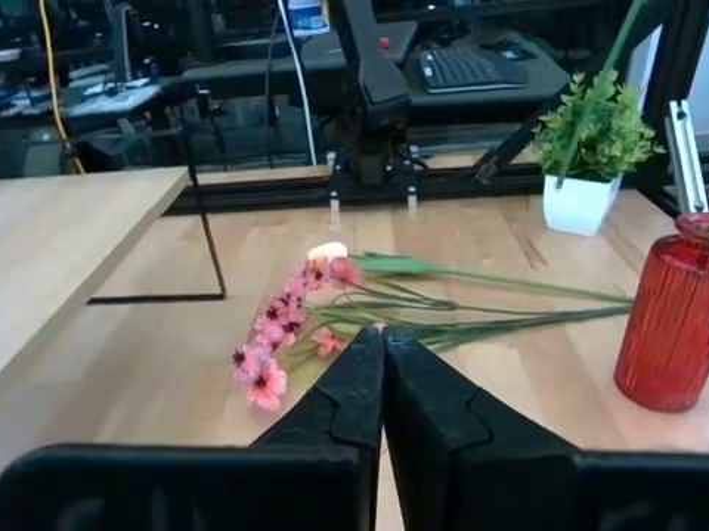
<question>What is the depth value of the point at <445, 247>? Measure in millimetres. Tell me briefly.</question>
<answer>The distance between the lens and the point at <445, 247> is 556 mm.</answer>
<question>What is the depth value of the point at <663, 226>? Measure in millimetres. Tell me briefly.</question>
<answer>The distance between the lens and the point at <663, 226> is 570 mm.</answer>
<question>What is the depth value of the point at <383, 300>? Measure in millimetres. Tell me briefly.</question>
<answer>The distance between the lens and the point at <383, 300> is 463 mm.</answer>
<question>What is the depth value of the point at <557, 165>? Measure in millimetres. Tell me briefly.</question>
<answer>The distance between the lens and the point at <557, 165> is 529 mm.</answer>
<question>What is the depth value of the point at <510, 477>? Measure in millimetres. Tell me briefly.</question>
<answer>The distance between the lens and the point at <510, 477> is 44 mm.</answer>
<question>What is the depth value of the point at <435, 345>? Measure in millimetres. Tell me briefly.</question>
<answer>The distance between the lens and the point at <435, 345> is 412 mm.</answer>
